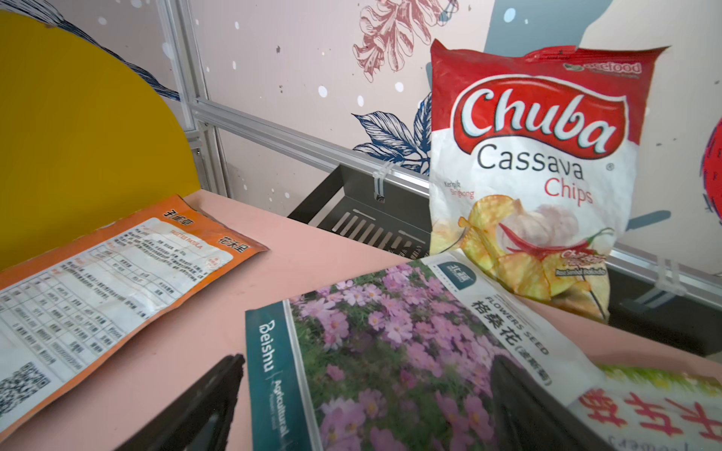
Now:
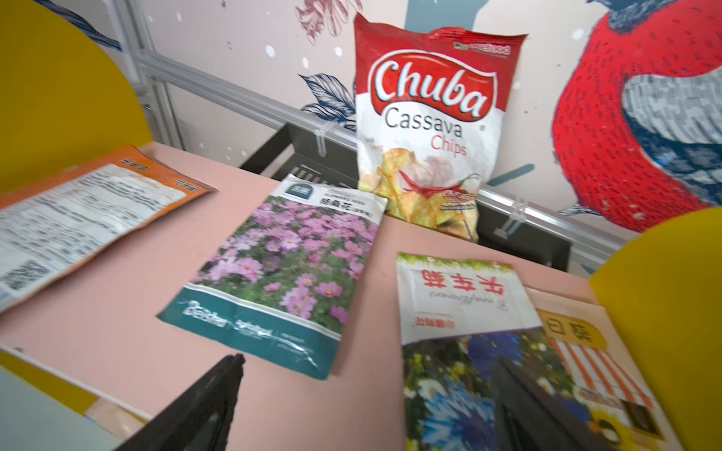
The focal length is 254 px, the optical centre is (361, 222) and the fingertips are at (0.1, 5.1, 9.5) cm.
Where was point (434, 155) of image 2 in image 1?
[550, 204]
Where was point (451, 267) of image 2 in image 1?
[613, 379]
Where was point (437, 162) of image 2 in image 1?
[555, 214]
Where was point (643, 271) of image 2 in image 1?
out of view
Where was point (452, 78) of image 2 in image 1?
[567, 106]
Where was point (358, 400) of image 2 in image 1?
out of view
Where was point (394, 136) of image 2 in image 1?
[490, 180]
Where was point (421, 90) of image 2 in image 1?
[526, 122]
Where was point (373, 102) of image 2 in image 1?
[458, 138]
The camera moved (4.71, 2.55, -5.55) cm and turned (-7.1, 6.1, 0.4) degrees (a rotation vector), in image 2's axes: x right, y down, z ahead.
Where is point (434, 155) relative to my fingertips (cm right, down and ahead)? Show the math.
Match in image 1: (550, 204)
Lens distortion: small
Corrected for the turn = (550, 204) rotated by (7.1, -6.1, -0.4) degrees = (513, 173)
Parallax in x = 513 - 434 = 79 px
Pixels from centre = 513 - 361 = 152 px
Depth = (focal length · move right - pixels from centre · move ahead) / parallax = (254 · 4.71 - 152 · (-5.55)) / 79 = (1196.34 - (-843.6)) / 79 = 2039.94 / 79 = 25.8 cm
Right of the camera ≈ 7.4 cm
Down from the camera ≈ -6.4 cm
From the fingertips = (right, down, depth) - fingertips = (7.4, -6.4, 25.8) - (0.1, 5.1, 9.5) = (7.3, -11.5, 16.3) cm
Between the fingers? no
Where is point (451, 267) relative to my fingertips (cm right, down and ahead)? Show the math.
Match in image 1: (613, 379)
Lens distortion: small
Corrected for the turn = (613, 379) rotated by (7.1, -6.1, -0.4) degrees = (552, 326)
Parallax in x = 552 - 451 = 101 px
Pixels from centre = 552 - 361 = 191 px
Depth = (focal length · move right - pixels from centre · move ahead) / parallax = (254 · 4.71 - 191 · (-5.55)) / 101 = (1196.34 - (-1060.05)) / 101 = 2256.39 / 101 = 22.3 cm
Right of the camera ≈ 7.9 cm
Down from the camera ≈ 3.7 cm
From the fingertips = (right, down, depth) - fingertips = (7.9, 3.7, 22.3) - (0.1, 5.1, 9.5) = (7.8, -1.4, 12.8) cm
Between the fingers? no
